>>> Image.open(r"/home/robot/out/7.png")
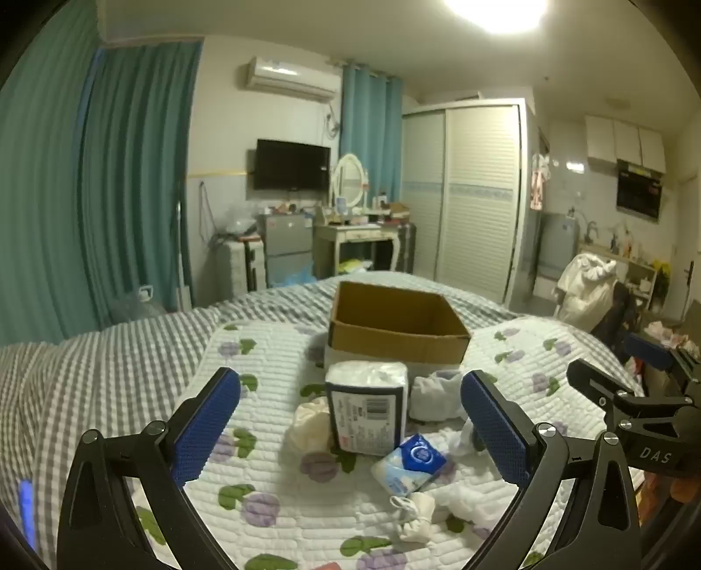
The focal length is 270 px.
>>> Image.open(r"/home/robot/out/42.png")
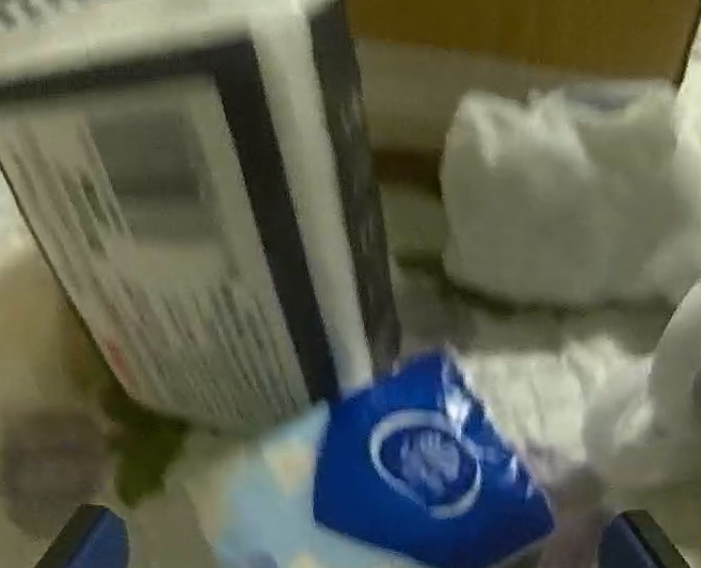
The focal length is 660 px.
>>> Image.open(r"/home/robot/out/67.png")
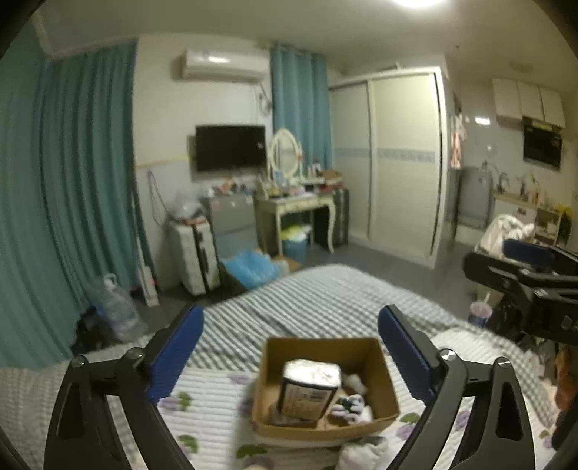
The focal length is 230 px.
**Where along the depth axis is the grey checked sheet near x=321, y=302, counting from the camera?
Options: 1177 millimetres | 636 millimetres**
636 millimetres

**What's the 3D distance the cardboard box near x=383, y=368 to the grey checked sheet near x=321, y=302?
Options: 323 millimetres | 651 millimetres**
323 millimetres

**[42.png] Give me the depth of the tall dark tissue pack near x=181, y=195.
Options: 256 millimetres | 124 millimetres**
124 millimetres

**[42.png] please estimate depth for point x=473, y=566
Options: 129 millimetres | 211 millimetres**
129 millimetres

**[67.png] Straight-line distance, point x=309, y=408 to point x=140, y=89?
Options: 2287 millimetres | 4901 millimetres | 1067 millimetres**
2287 millimetres

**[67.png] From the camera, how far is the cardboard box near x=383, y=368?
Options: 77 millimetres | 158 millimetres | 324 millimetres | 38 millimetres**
324 millimetres

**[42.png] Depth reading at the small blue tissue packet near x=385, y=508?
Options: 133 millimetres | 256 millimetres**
133 millimetres

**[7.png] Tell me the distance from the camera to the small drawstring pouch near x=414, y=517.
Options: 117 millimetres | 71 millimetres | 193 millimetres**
193 millimetres

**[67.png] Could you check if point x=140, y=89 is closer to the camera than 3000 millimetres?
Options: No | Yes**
Yes

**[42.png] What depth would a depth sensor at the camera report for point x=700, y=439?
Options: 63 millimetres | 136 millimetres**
136 millimetres

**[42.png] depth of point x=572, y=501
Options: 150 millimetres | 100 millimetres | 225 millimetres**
150 millimetres

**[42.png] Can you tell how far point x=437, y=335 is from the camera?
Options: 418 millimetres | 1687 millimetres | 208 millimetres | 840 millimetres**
208 millimetres

